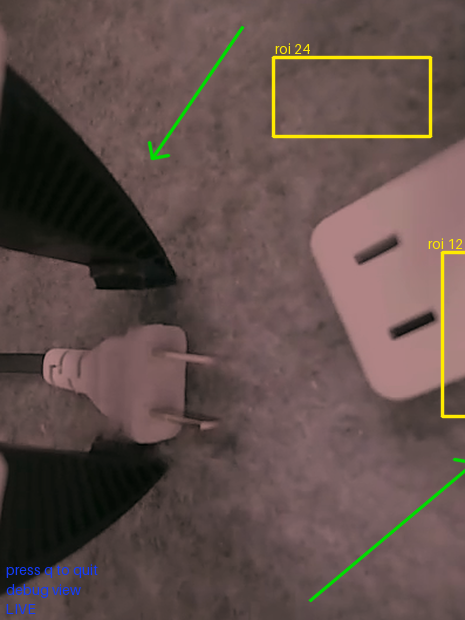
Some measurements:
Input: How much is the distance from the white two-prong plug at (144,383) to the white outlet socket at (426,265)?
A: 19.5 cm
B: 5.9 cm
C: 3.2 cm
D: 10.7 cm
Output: B
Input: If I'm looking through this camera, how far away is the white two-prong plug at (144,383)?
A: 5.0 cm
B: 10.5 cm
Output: B
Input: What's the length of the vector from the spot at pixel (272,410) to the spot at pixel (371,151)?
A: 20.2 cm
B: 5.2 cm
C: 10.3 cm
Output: B
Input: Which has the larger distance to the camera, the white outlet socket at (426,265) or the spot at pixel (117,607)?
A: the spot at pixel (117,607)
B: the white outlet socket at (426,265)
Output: A
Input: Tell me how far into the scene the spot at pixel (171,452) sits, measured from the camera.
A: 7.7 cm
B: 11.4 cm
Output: B
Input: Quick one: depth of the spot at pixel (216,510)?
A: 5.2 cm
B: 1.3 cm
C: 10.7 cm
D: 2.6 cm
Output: C
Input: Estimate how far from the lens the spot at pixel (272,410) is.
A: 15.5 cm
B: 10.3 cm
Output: B
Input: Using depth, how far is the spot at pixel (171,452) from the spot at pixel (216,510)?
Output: 1.6 cm
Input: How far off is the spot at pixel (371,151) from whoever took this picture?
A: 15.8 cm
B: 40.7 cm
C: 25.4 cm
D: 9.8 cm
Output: D
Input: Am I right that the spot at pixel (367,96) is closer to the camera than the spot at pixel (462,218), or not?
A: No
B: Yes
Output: A
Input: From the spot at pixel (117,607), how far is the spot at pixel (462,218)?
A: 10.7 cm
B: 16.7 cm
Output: A
